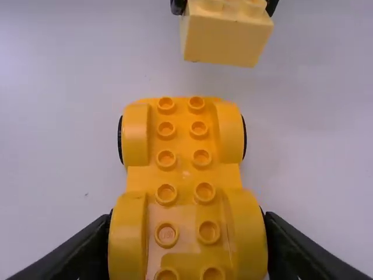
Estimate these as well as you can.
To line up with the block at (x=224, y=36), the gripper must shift right.
